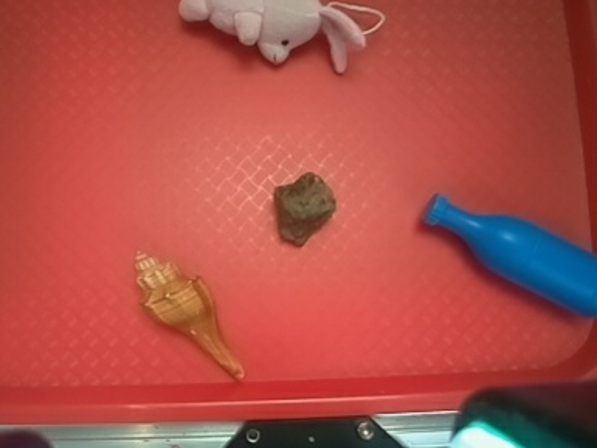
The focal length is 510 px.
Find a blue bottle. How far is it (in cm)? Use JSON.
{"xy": [526, 258], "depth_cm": 28.1}
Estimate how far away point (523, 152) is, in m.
0.301
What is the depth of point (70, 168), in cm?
28.8
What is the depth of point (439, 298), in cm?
29.6
